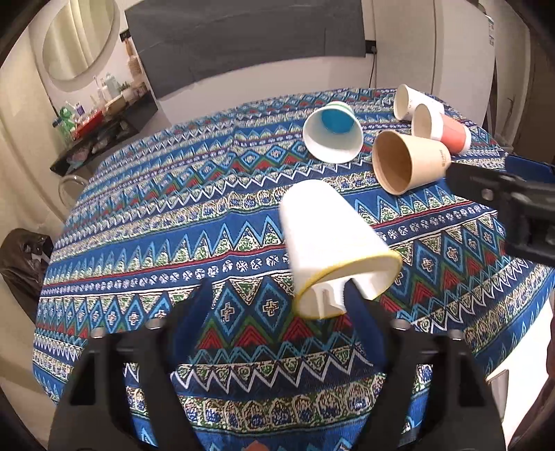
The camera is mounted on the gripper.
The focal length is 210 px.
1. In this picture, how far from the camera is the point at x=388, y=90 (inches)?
16.8 inches
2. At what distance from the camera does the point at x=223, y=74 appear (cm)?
84.8 centimetres
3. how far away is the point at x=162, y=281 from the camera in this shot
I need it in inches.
7.6 inches
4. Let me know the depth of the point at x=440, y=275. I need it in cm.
15.0 centimetres
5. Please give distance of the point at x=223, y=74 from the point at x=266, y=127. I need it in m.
0.805 metres
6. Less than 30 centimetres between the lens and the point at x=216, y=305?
Yes
